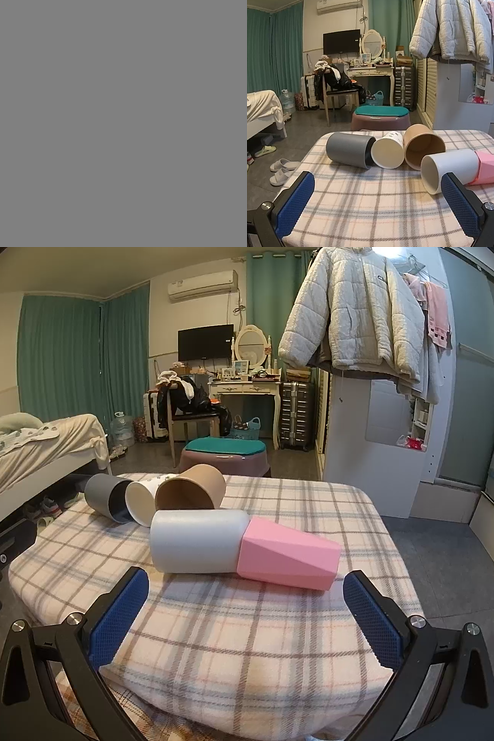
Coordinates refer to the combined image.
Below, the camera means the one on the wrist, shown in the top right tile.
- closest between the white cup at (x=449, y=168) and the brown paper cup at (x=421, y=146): The white cup.
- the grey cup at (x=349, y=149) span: 10.3 cm.
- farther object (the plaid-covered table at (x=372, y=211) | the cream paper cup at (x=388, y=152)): The cream paper cup.
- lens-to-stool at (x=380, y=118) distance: 81.0 cm.
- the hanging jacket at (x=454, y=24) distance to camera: 82.3 cm.
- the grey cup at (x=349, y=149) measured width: 6.8 cm.
